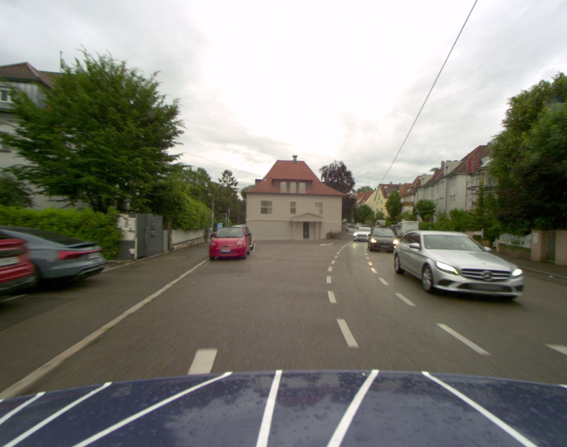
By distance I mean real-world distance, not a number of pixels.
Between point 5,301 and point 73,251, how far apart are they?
6.50 feet

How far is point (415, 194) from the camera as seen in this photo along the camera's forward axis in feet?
248

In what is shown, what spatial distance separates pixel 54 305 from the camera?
5615 millimetres

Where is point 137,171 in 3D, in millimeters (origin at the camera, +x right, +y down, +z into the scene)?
(-6405, -2288, 12460)

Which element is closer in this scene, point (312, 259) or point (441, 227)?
point (312, 259)

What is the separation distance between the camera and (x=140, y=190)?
1295 centimetres

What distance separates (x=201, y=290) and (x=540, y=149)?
52.8 ft

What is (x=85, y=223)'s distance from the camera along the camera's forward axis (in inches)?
406

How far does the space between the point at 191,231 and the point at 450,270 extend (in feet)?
54.4

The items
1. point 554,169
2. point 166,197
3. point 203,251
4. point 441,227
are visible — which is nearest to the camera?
point 554,169

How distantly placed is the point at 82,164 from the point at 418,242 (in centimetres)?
1329

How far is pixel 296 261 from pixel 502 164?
80.4 ft

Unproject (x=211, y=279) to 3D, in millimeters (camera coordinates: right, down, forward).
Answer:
(-2233, 1730, 8719)

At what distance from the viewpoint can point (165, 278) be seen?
8.65 meters

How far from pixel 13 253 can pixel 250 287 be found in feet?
15.7

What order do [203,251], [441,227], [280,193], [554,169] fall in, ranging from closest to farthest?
[554,169] → [203,251] → [441,227] → [280,193]

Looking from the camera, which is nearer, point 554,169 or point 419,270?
point 419,270

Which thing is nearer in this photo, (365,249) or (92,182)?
(92,182)

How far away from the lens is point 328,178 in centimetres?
4784

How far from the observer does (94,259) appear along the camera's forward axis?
22.7 feet

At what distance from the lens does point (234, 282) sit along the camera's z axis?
27.0ft

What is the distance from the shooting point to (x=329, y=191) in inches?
1724

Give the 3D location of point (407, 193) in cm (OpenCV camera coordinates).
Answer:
(3493, -833, 8051)
